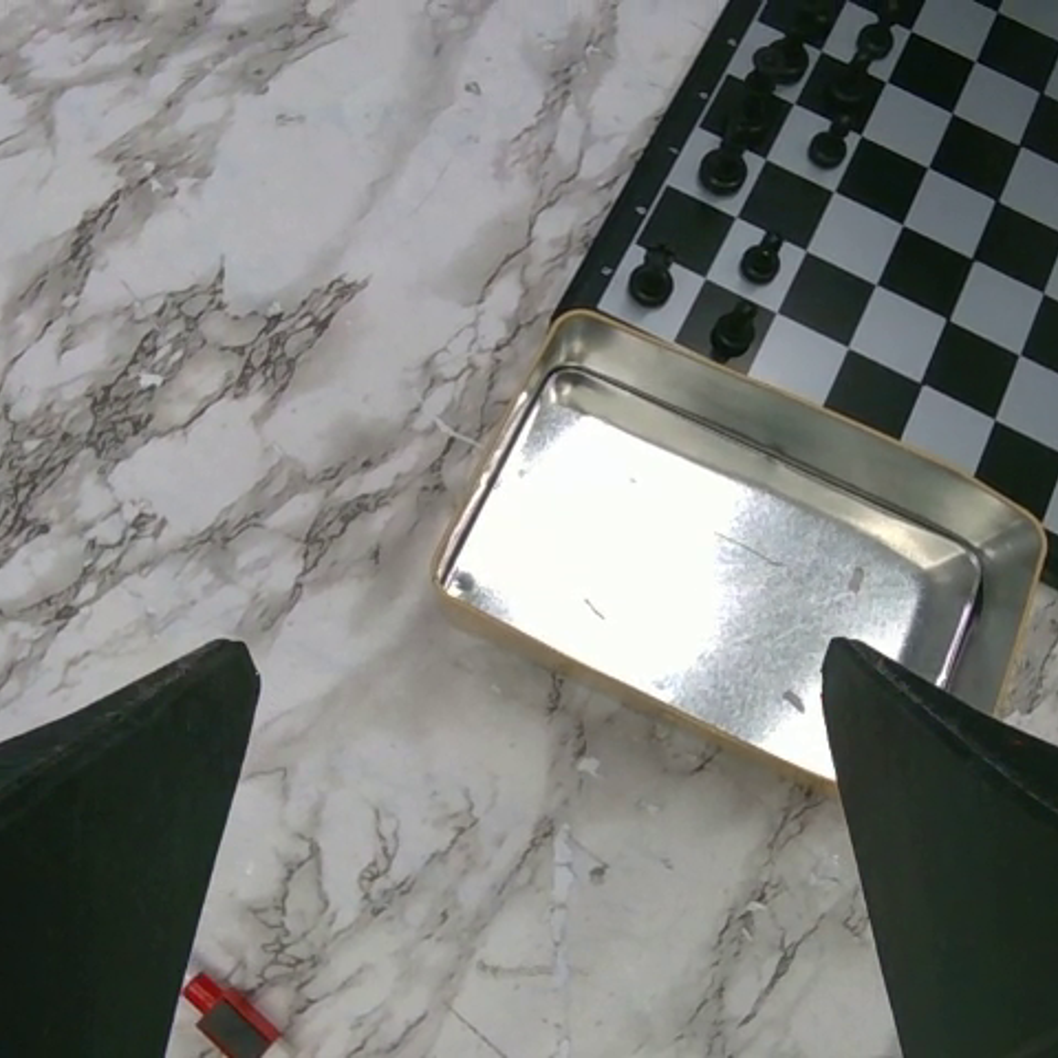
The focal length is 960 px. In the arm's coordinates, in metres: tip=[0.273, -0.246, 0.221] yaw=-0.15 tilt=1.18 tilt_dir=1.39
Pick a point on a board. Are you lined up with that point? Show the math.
Board: pixel (990, 221)
Where the gripper would land if lowered vertically: (514, 764)
Gap right in the picture ≈ 0.195 m
Gap up in the picture ≈ 0.221 m
Picture right, in the arm's axes = (cos(yaw), sin(yaw)) = (cos(-0.15), sin(-0.15)) = (0.989, -0.149)
Picture up, in the arm's axes = (-sin(yaw), cos(yaw)) = (0.149, 0.989)
Move = gap right × picture right + gap up × picture up = 0.195 × (0.989, -0.149) + 0.221 × (0.149, 0.989) = (0.226, 0.190) m
New position = tip + move = (0.273, -0.246) + (0.226, 0.190) = (0.499, -0.056) m
Distance to move = √(0.226² + 0.190²) = 0.295 m
Lined up (within 0.02 m)? 0.295 ≥ 0.02, so no
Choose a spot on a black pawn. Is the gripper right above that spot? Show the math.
Black pawn: pixel (763, 254)
Where the gripper would land if lowered vertically: (514, 764)
Gap right in the picture ≈ 0.095 m
Gap up in the picture ≈ 0.195 m
Picture right, in the arm's axes = (cos(yaw), sin(yaw)) = (cos(-0.15), sin(-0.15)) = (0.989, -0.149)
Picture up, in the arm's axes = (-sin(yaw), cos(yaw)) = (0.149, 0.989)
Move = gap right × picture right + gap up × picture up = 0.095 × (0.989, -0.149) + 0.195 × (0.149, 0.989) = (0.123, 0.179) m
New position = tip + move = (0.273, -0.246) + (0.123, 0.179) = (0.396, -0.067) m
Distance to move = √(0.123² + 0.179²) = 0.217 m
Lined up (within 0.02 m)? 0.217 ≥ 0.02, so no
